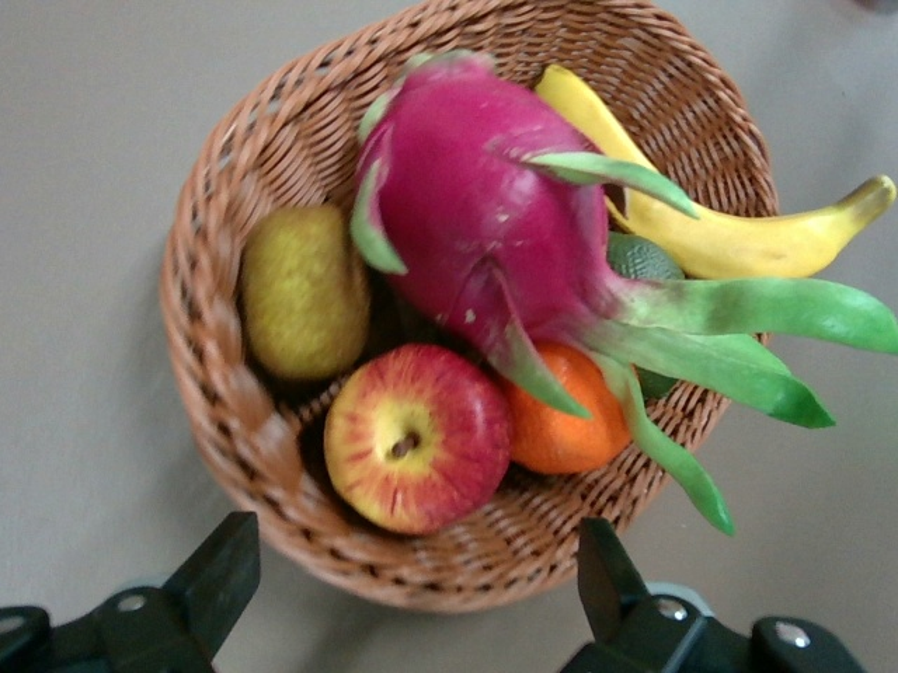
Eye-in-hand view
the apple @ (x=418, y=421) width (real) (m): 0.067
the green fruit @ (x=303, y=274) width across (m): 0.046
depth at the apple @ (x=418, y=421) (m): 0.201
